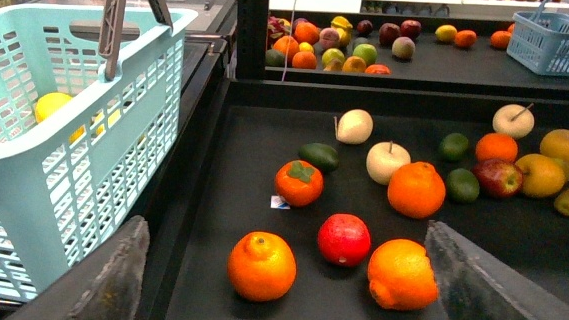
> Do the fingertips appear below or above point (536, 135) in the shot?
below
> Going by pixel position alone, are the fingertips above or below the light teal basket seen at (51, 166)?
below
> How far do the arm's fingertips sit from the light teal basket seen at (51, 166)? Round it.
23 cm
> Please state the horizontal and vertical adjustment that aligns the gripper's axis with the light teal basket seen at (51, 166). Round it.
left 15 cm, then down 8 cm
